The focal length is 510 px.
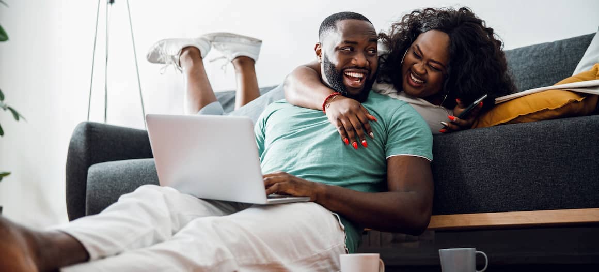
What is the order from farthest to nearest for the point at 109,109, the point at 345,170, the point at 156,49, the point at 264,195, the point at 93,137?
the point at 109,109 → the point at 156,49 → the point at 93,137 → the point at 345,170 → the point at 264,195

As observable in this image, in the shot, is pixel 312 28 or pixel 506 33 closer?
pixel 506 33

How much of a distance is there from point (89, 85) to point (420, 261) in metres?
2.51

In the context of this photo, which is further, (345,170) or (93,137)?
(93,137)

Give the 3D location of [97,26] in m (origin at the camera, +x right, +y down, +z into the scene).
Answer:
(-1.38, -0.75, 3.52)

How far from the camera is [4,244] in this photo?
0.67m

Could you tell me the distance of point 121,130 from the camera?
2.34 meters

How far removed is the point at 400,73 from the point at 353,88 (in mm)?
221

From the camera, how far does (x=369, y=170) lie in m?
1.47

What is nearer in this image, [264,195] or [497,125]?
[264,195]

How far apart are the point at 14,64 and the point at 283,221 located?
336 cm

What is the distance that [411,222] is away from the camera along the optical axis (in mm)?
1328

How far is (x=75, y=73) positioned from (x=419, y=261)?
2.64 metres

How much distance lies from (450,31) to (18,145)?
318 cm

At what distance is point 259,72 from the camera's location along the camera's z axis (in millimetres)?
3016

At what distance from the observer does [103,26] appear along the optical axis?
138 inches

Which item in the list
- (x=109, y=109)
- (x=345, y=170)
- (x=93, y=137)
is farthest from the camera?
(x=109, y=109)

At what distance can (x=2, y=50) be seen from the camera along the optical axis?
12.2 feet

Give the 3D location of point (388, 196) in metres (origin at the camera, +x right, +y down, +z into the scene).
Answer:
(0.23, 0.15, 1.32)

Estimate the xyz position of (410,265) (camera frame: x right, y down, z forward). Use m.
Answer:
(0.51, 0.60, 2.38)

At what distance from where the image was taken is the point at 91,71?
348 cm

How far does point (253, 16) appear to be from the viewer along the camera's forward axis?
3092 millimetres

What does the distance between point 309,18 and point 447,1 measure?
2.52 feet
